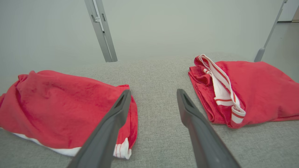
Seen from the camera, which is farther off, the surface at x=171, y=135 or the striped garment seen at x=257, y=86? Farther: the striped garment seen at x=257, y=86
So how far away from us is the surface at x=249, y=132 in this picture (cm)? 16.6 centimeters or so.
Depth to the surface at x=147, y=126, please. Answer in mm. Estimated at 186 millimeters.
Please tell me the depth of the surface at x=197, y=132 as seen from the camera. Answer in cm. 6.9 centimeters from the camera.
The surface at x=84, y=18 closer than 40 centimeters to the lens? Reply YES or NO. NO
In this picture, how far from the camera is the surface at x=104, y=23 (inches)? The depth is 24.0 inches.
